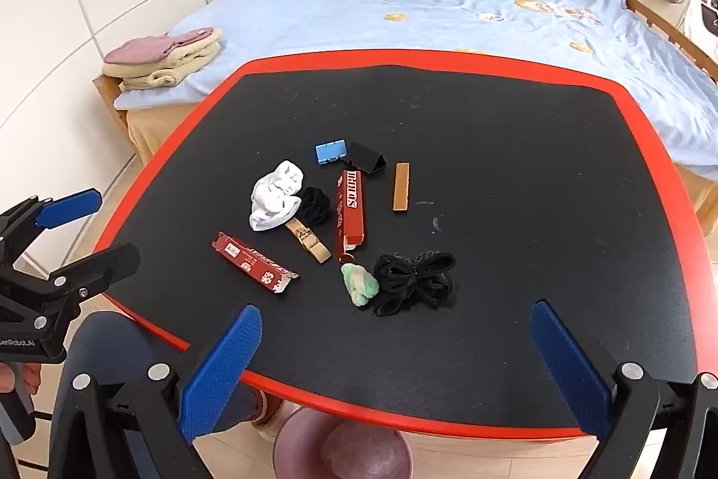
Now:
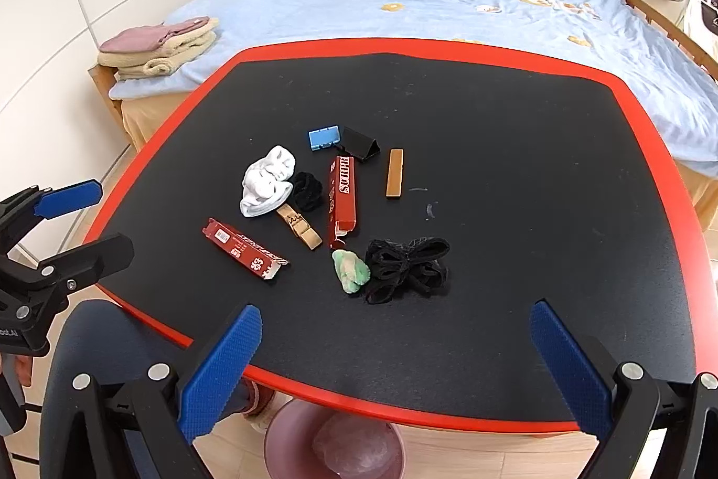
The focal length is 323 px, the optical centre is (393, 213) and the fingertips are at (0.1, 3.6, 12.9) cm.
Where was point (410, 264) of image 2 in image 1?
[418, 278]
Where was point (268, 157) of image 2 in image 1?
[276, 172]
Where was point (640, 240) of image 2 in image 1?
[642, 247]
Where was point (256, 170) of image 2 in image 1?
[265, 185]
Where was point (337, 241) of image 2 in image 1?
[346, 254]
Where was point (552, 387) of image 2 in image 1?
[556, 394]
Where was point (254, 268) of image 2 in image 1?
[264, 282]
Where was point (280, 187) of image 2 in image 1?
[288, 201]
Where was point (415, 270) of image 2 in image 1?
[422, 284]
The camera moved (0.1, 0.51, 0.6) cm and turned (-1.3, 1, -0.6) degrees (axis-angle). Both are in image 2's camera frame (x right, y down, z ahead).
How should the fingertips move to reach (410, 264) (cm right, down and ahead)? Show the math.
Same point in image 1: (418, 278)
Lens distortion: small
Without the rotation = (418, 278) rotated by (1.3, -1, 0.6) degrees = (412, 271)
Disparity in y = 271 − 264 = 7 px, too small to triangulate
Depth ≈ 20.7 cm
Right of the camera = (x − centre x) × depth ÷ focal length = (410 − 393) × 20.7 ÷ 323 = 1.1 cm
Down from the camera = (y − centre y) × depth ÷ focal length = (264 − 213) × 20.7 ÷ 323 = 3.3 cm
Offset = (right, down, depth) − fingertips = (1.1, 3.3, 20.7) − (0.1, 3.6, 12.9) = (1.0, -0.3, 7.8) cm
Is that point where the fingertips would close? no
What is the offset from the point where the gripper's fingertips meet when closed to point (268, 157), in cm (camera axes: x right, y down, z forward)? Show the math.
Same point in image 1: (276, 172)
Lens distortion: small
Without the rotation = (276, 172) rotated by (1.3, -1, 0.6) degrees = (270, 163)
Disparity in y = 163 − 157 = 6 px, too small to triangulate
Depth ≈ 27.5 cm
Right of the camera ≈ -11.3 cm
Down from the camera ≈ -5.1 cm
Offset = (right, down, depth) − fingertips = (-11.3, -5.1, 27.5) − (0.1, 3.6, 12.9) = (-11.4, -8.7, 14.6) cm
Is that point where the fingertips would close? no
